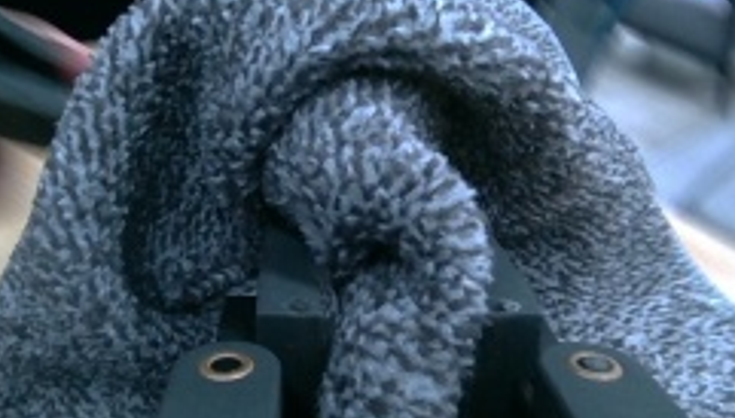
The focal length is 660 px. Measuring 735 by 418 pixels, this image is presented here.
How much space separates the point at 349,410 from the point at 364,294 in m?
0.01

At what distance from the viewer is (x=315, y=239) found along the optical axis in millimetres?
87

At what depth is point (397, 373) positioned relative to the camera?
7.5 cm

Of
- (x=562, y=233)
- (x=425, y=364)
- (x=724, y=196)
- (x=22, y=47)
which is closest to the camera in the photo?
(x=425, y=364)

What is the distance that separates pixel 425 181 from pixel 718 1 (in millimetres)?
3185

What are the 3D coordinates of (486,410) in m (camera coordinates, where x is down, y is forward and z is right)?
(0.024, 0.079, 0.014)

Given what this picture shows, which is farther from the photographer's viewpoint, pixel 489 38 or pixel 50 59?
pixel 50 59

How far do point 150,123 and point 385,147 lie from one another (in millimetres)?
33

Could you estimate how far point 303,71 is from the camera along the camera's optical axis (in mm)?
86

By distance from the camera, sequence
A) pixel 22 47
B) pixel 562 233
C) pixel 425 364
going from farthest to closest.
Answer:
pixel 22 47 > pixel 562 233 > pixel 425 364

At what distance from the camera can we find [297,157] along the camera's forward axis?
0.282 feet

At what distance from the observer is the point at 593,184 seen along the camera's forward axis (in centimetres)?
10.5

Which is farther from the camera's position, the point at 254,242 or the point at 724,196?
the point at 724,196

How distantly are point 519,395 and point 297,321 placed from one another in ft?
0.09

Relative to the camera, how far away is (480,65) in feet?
0.29

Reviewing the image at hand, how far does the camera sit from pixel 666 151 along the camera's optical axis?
7.936ft

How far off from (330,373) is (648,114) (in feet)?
9.52

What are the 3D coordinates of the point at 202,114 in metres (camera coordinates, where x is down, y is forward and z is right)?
(-0.013, 0.090, -0.023)

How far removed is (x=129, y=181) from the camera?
0.09 metres

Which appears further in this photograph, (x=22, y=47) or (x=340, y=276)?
(x=22, y=47)

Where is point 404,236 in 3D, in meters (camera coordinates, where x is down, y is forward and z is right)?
(0.003, 0.081, 0.004)

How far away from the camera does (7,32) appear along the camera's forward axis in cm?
17.0

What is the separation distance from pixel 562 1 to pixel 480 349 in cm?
166.3
